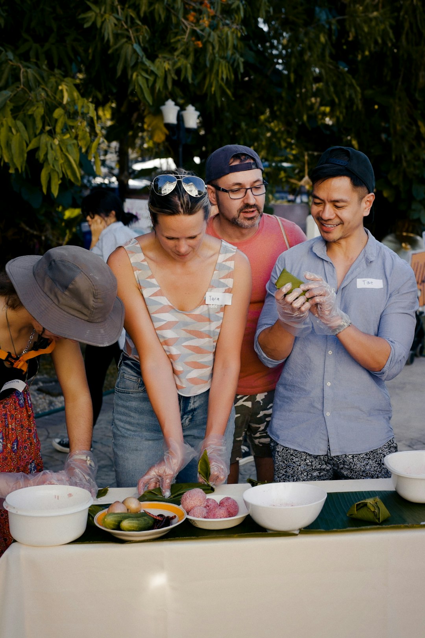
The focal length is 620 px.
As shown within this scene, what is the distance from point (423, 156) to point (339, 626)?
6.83m

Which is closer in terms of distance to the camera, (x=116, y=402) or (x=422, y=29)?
(x=116, y=402)

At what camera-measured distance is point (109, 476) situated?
4.05 m

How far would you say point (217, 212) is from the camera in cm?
272

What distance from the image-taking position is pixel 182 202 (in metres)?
1.91

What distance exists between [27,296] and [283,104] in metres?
6.93

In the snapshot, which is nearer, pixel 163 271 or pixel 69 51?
pixel 163 271

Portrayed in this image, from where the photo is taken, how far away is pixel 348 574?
1586mm

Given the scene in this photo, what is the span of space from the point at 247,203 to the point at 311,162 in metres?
6.80

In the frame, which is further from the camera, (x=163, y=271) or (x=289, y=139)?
(x=289, y=139)

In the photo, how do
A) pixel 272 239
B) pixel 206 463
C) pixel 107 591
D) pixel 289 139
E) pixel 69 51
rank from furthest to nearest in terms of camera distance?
pixel 289 139
pixel 69 51
pixel 272 239
pixel 206 463
pixel 107 591

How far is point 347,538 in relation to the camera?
1.59m

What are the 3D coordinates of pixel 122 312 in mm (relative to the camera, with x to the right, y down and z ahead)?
(-283, -19, 1962)

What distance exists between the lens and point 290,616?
1560mm

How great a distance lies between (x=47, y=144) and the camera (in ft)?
12.0

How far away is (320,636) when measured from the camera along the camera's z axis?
156cm

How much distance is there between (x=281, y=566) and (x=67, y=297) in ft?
3.02

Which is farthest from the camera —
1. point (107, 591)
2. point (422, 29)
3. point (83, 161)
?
point (422, 29)

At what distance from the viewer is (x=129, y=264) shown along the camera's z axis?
213 cm

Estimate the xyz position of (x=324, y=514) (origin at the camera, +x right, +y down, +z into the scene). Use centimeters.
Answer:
(31, 55, 175)

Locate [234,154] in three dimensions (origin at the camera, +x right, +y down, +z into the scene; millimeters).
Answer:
(86, -647, 2436)

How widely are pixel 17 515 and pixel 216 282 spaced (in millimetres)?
978

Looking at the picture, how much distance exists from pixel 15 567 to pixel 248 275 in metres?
1.17
